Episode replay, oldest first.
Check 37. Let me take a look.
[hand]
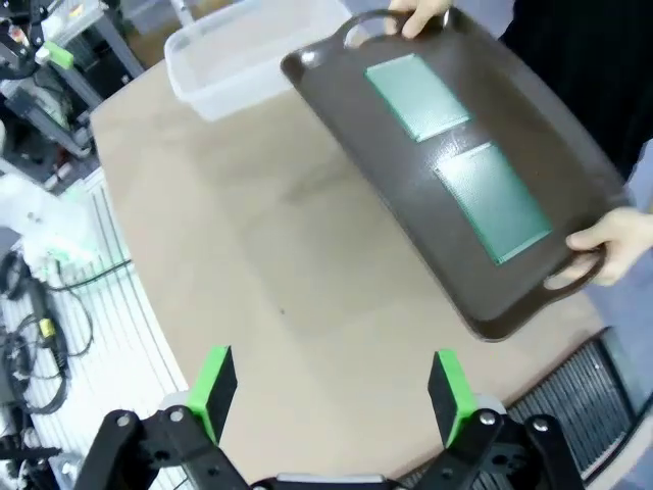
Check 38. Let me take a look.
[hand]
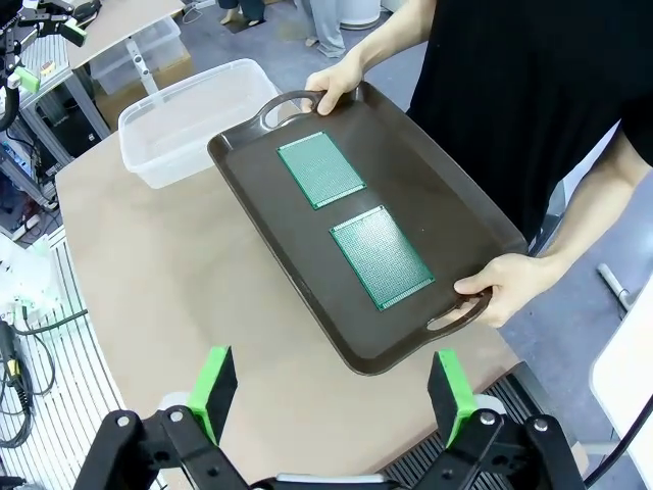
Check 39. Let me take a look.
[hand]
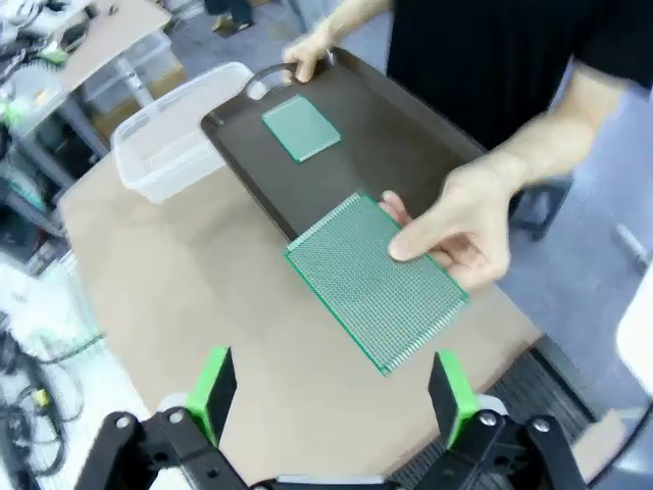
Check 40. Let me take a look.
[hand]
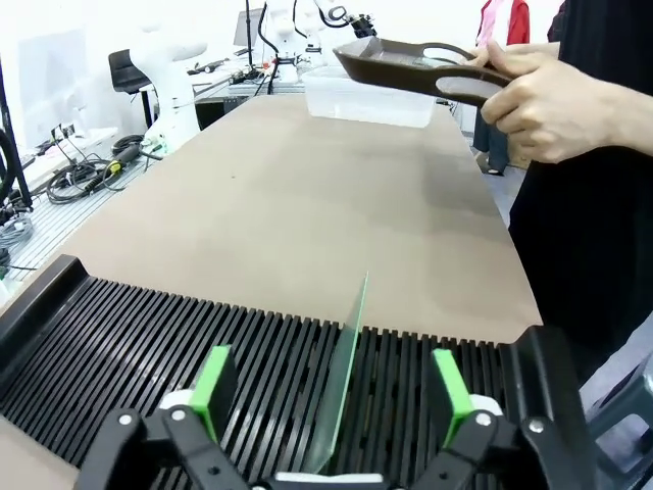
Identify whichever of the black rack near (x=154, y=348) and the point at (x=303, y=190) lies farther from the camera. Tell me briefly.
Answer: The point at (x=303, y=190) is farther.
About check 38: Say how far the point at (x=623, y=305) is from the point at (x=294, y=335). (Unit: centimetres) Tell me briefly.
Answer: approx 179.3 cm
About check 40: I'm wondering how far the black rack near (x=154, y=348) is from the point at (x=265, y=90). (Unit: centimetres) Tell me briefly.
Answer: They're about 196.0 cm apart.
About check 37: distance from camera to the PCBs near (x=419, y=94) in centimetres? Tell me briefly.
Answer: 38.9 cm from the camera.
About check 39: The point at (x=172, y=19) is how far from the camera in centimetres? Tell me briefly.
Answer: Estimated at 250.0 cm.
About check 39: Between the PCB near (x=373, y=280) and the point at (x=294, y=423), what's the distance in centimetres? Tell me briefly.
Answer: Just about 34.0 cm.
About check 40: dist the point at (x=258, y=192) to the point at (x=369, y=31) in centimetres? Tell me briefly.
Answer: About 190.8 cm, straight-line.
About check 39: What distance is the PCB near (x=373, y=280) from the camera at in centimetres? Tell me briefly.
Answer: The PCB near (x=373, y=280) sits about 28.8 cm away.
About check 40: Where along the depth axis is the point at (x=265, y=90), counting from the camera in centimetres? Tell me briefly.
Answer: Roughly 192.2 cm.
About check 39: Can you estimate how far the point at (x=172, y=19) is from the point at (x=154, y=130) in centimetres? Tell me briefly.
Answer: Somewhere around 269.0 cm.
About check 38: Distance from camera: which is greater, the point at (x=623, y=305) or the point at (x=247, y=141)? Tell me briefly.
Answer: The point at (x=623, y=305) is farther.
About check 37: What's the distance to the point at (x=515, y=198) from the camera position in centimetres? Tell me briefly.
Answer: 34.8 cm or so.
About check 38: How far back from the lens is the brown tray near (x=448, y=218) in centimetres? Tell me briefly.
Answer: 47.5 cm, roughly.
